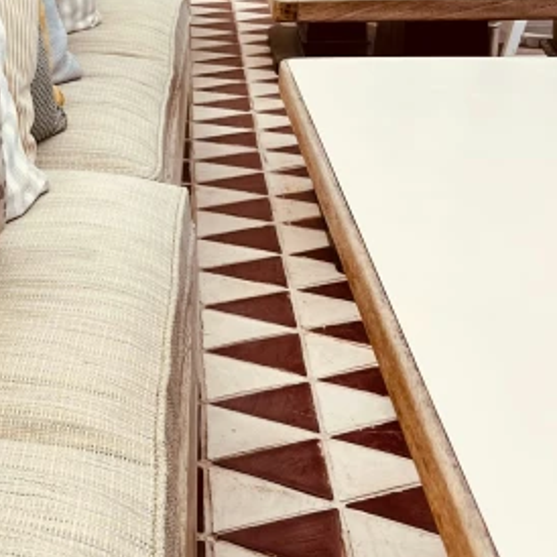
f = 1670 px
Let me know the depth of the beige bench cushion at (125,118). (Unit: centimeters) No need to be exact. Write numbers in words.
three hundred fifteen centimetres
